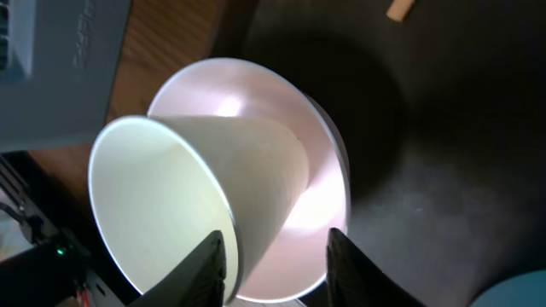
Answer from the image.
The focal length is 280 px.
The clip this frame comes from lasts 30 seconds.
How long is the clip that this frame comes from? 30 seconds
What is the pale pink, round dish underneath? a white cup
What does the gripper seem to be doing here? placing or picking up a cup
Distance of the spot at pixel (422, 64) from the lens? 12.3 cm
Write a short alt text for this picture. A gripper's dark fingers are close to a tilted white cup above a pale pink dish.
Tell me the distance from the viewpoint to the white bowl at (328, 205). 15.4 cm
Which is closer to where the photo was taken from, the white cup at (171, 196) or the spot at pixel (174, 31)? the white cup at (171, 196)
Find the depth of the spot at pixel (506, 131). 11.4 cm
